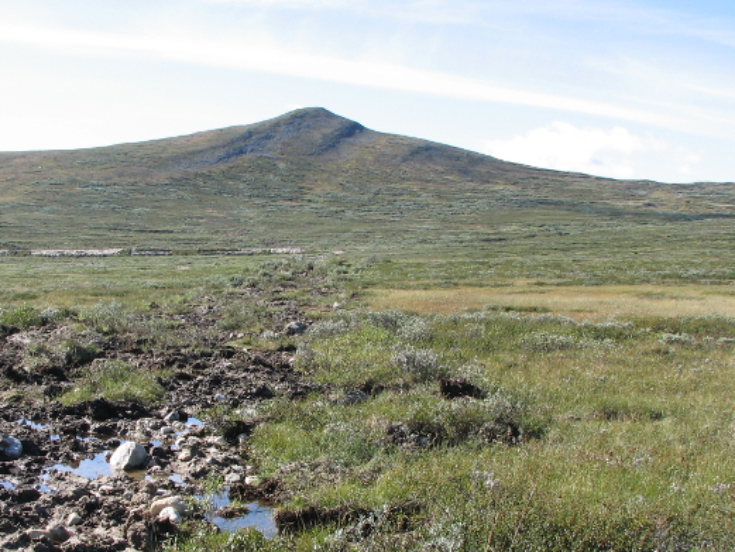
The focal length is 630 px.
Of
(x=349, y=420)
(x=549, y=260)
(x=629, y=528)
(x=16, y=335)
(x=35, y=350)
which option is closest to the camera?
(x=629, y=528)

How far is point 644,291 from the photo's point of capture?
35043 mm

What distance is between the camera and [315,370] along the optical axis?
13912 millimetres

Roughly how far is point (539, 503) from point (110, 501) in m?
4.85

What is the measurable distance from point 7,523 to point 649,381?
11.8 m

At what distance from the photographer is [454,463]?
8173 mm

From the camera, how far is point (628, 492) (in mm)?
7438

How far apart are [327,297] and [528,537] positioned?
23426 mm

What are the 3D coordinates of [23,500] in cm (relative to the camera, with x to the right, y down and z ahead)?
(-415, 272, 713)

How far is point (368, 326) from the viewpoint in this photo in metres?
18.7

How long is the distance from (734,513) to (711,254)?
60.2 meters

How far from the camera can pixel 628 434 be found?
9711 millimetres

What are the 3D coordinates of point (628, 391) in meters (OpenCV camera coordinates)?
(4.87, 2.19, 12.50)

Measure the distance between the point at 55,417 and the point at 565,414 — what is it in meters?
8.60

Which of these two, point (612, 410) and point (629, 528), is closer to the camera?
point (629, 528)

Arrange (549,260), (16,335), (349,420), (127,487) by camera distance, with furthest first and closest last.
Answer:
(549,260), (16,335), (349,420), (127,487)

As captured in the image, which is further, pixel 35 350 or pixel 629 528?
pixel 35 350

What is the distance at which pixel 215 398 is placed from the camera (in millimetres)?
11808

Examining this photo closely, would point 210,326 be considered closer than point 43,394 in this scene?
No

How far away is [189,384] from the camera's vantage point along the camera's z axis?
12767mm

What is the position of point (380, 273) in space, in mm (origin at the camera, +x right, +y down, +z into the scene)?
(786, -187, 43354)

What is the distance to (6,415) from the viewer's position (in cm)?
1008

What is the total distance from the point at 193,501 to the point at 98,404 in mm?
4494
